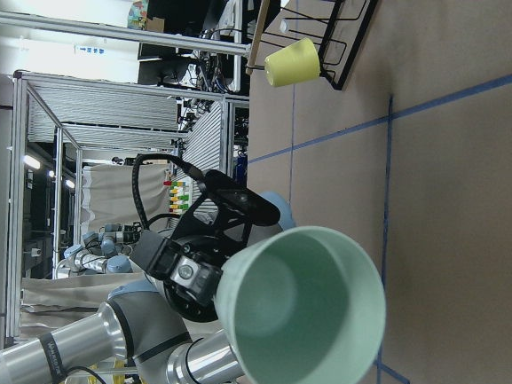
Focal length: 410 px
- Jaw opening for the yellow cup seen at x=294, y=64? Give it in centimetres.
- 6.3 cm
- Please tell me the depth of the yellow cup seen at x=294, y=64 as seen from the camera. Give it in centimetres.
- 73.0 cm
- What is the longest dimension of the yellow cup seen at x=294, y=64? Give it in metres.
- 0.095 m
